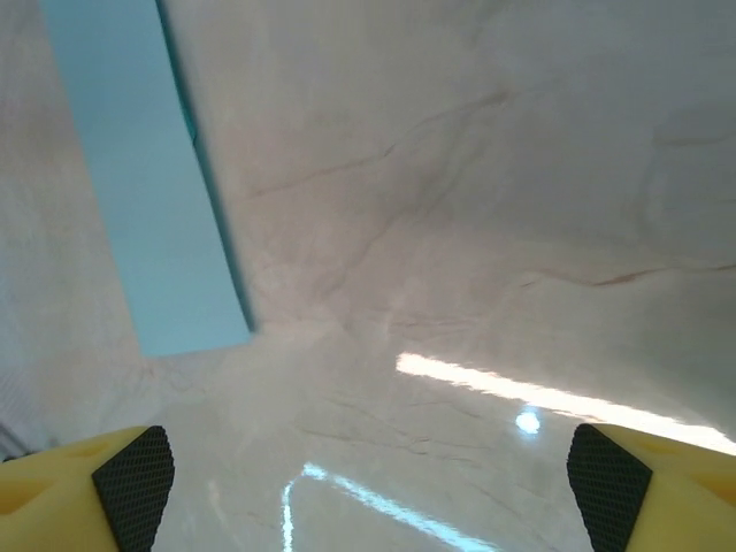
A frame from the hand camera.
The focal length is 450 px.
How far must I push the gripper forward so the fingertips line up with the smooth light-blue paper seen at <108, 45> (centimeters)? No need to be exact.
17
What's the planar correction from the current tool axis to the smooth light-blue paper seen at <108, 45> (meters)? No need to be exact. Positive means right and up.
[-0.12, 0.08]
